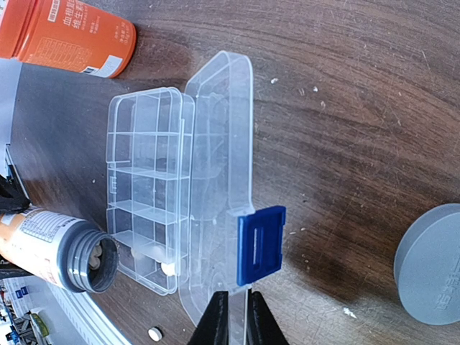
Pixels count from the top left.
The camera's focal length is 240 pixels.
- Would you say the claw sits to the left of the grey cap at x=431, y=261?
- Yes
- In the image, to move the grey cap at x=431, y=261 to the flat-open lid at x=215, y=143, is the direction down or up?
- Up
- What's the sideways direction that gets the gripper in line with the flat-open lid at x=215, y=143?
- Left
